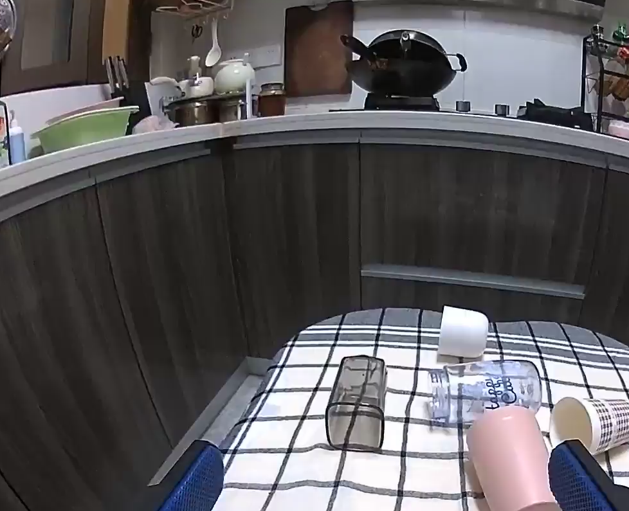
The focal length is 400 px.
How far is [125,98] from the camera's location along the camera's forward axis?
1186 mm

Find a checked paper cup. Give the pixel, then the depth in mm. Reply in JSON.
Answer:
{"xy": [597, 422], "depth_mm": 285}

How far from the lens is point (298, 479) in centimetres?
34.0

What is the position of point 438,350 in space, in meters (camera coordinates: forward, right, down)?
(0.510, 0.168, 0.129)

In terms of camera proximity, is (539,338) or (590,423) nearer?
(590,423)

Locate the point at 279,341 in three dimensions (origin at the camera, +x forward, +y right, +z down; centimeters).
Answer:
(121.1, -11.2, 26.4)

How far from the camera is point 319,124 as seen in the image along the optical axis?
3.035 feet

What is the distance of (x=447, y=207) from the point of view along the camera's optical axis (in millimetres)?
907

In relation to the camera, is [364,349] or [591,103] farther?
[591,103]

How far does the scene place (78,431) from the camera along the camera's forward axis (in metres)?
0.60

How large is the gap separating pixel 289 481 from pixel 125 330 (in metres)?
0.56

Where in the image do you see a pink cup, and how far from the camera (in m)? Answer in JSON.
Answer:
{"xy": [508, 478], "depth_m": 0.254}

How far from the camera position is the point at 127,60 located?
1370 mm

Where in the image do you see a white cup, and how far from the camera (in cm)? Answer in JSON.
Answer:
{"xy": [462, 333], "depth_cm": 49.0}

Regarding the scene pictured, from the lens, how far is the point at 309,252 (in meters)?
1.07

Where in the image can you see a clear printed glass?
[487, 392]

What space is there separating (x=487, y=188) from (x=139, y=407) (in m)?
0.94

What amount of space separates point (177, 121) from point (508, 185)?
1.24 meters

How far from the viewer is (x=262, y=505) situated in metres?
0.31

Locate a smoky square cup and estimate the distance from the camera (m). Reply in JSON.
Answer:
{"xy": [358, 402], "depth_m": 0.361}

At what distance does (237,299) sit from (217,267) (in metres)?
0.16

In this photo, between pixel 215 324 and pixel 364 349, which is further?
pixel 215 324
